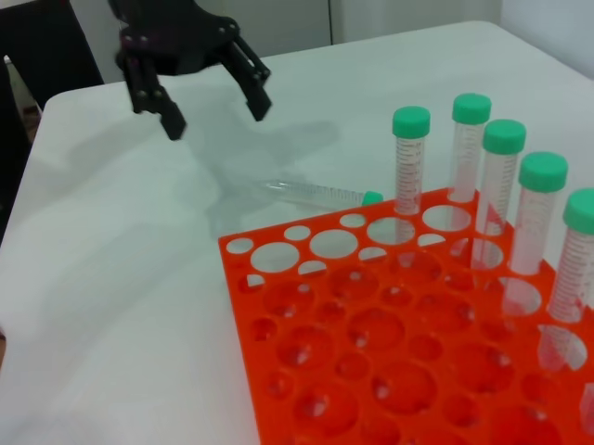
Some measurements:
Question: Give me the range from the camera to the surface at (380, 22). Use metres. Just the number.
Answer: 1.270

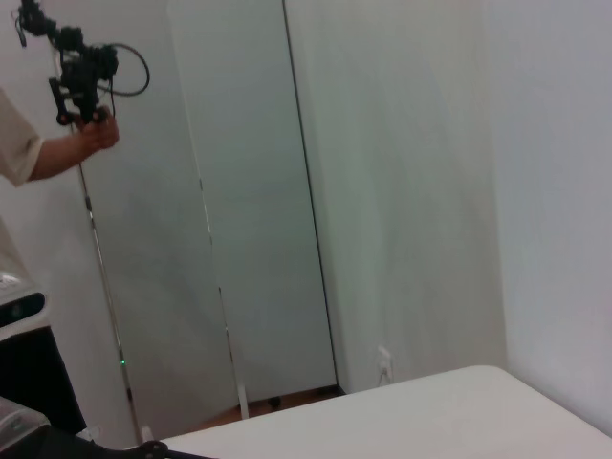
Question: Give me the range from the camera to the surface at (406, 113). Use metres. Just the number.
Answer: 1.006

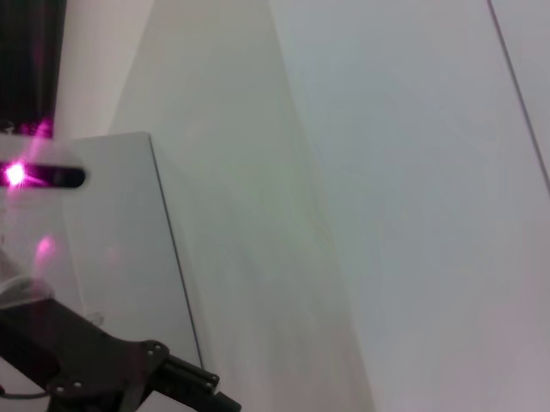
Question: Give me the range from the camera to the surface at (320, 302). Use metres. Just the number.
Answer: 0.971

